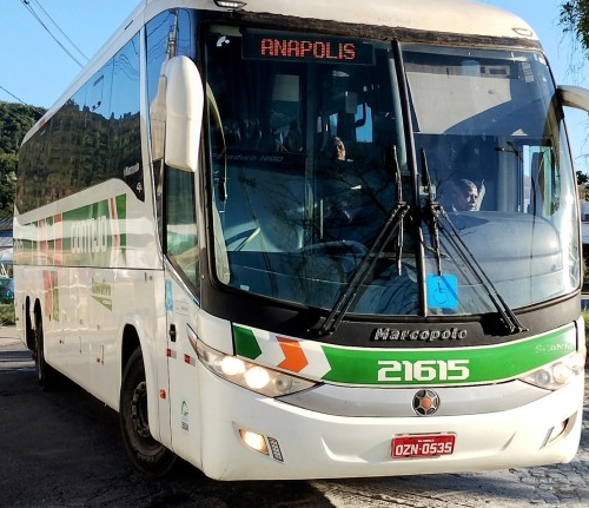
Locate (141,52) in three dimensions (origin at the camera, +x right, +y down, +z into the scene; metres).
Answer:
(-1.20, -1.58, 7.22)

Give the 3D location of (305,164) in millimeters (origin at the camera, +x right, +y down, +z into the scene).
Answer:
(70, -556, 5698)

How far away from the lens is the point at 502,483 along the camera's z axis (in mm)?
6928

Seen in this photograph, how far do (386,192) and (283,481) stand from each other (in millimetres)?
2459

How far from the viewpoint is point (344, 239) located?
18.0ft

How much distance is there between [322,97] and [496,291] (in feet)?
5.37

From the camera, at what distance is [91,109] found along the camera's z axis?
9.38 m

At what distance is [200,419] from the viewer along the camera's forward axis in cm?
545

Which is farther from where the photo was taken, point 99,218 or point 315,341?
point 99,218

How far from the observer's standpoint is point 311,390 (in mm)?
5213

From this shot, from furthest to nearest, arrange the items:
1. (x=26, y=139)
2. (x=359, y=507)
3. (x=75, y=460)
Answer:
(x=26, y=139), (x=75, y=460), (x=359, y=507)

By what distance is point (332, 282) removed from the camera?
5366 millimetres

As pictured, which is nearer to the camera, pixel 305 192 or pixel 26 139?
pixel 305 192

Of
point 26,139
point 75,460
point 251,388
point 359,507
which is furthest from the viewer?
point 26,139

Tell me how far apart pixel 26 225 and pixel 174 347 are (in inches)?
324

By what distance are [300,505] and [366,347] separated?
5.10 ft

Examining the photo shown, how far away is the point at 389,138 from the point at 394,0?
1.12m

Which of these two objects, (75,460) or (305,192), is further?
(75,460)

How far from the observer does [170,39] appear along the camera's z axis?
626cm

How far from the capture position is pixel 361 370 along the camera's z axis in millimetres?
5246

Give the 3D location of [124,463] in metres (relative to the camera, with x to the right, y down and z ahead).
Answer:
(-1.40, 1.72, 7.64)

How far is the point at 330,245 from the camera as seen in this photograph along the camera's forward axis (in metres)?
5.46

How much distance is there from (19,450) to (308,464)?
399 centimetres
